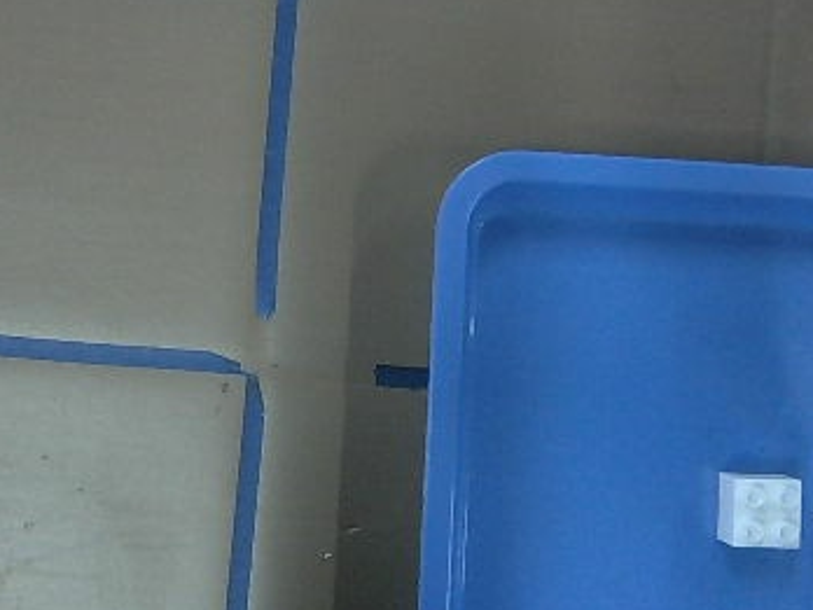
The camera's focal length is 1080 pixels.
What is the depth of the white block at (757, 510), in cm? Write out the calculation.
True span ≈ 3.7 cm
Opposite edges: (718, 510), (800, 510)
Span in pixels = 800 - 718 = 82 px
Distance = focal length · true span / span in pixels = 1080 · 3.7 / 82 = 48.7 cm
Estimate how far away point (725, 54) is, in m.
0.537
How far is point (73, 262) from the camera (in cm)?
52.3
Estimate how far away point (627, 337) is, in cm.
52.9
